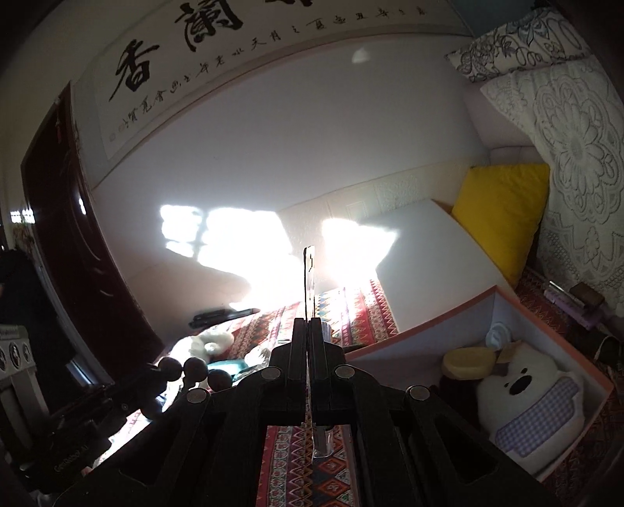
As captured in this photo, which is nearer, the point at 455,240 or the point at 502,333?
the point at 502,333

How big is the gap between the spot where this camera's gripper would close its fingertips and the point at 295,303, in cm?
68.5

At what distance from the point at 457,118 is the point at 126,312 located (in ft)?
6.517

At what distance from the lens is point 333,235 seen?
31.79 inches

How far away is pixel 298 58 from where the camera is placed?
57.1 centimetres

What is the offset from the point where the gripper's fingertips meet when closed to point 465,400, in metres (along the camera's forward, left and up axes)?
(0.132, -0.239, -0.168)

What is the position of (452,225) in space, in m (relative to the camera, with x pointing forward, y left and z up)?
(0.600, -0.426, 0.116)

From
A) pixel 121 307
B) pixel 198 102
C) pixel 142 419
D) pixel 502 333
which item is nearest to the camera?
pixel 502 333

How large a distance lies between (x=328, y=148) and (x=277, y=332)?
1.933ft

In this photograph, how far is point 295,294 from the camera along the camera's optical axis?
89.4 centimetres

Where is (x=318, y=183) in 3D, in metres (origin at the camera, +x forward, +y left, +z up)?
(0.741, -0.037, 0.264)

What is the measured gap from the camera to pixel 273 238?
81.7 centimetres

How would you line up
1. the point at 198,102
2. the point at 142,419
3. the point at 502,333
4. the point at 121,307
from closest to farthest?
the point at 502,333 → the point at 142,419 → the point at 198,102 → the point at 121,307

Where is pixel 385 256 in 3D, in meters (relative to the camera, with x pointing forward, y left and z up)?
(0.631, -0.214, 0.023)

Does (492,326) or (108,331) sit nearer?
(492,326)

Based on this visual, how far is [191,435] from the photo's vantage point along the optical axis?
4.9 centimetres

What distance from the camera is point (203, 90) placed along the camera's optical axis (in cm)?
61.0

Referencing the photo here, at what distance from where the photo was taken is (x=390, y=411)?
64 millimetres

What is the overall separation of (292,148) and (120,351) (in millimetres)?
1717

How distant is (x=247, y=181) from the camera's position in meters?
0.742

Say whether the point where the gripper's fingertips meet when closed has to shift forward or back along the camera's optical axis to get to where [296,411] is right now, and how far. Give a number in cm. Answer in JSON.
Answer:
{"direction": "back", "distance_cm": 6.2}

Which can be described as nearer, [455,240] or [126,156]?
[455,240]

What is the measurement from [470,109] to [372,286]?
2.303 feet

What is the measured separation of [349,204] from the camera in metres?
0.765

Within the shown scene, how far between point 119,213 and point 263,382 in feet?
3.560

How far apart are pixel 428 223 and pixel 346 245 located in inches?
11.44

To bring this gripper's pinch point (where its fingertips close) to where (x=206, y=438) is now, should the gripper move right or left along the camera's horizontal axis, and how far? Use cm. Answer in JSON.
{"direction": "left", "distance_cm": 3.2}
